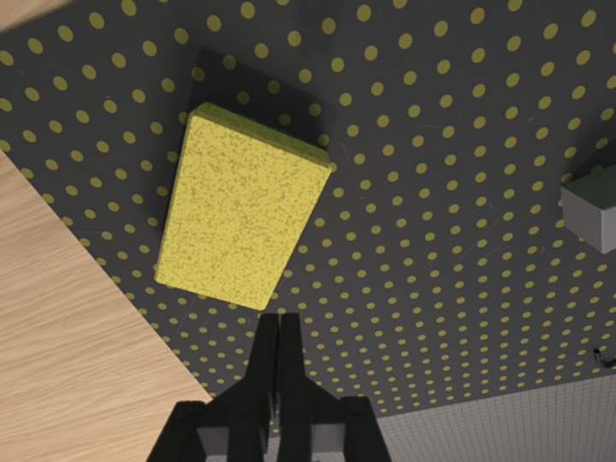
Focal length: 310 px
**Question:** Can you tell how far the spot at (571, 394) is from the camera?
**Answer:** 1.428 meters

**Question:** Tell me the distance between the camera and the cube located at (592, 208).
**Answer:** 0.181 meters

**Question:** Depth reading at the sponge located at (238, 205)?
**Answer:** 0.171 meters

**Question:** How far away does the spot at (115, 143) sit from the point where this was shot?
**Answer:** 0.182 meters

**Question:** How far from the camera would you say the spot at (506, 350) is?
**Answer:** 0.290 meters

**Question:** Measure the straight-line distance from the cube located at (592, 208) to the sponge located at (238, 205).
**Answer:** 0.202 meters

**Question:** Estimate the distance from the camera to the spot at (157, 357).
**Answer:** 0.286 meters

